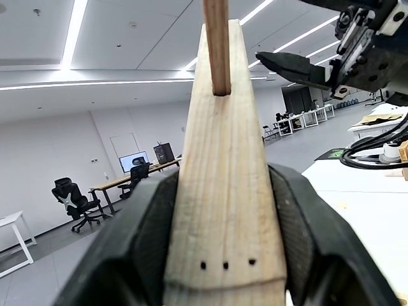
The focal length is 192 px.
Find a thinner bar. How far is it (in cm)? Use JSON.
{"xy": [217, 44], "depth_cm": 9.2}
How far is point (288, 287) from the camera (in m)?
0.069
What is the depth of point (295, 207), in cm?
6.6
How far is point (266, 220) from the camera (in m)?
0.075
